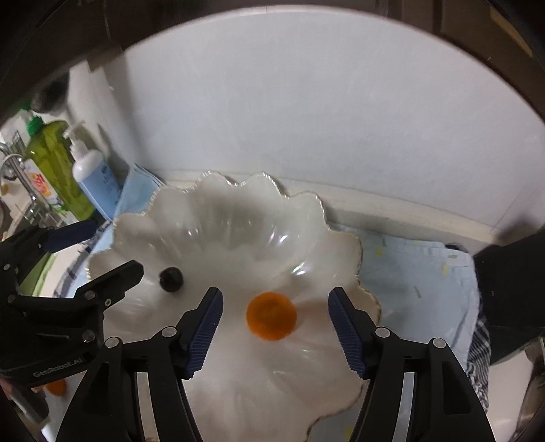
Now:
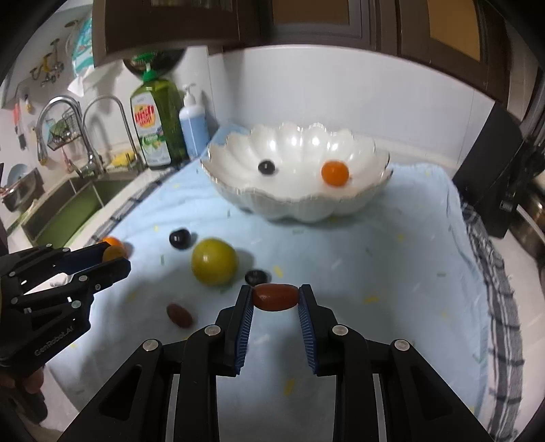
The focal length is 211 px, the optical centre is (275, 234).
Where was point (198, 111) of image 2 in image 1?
[92, 162]
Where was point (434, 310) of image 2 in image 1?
out of view
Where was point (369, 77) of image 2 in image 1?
[375, 78]
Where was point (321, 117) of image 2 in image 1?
[267, 155]
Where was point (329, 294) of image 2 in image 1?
out of view
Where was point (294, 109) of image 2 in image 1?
[221, 145]
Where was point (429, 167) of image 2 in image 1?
[451, 257]
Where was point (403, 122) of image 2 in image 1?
[429, 172]
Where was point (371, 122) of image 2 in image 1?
[368, 168]
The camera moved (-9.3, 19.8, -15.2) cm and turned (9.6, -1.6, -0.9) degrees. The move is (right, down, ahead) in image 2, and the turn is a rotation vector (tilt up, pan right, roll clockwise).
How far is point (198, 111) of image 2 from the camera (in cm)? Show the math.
Match in image 1: (92, 162)
Lens distortion: too large to triangulate
Depth ≈ 37.4 cm
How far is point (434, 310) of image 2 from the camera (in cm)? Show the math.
Match in image 1: out of view, so can't triangulate
Depth ≈ 16.1 cm
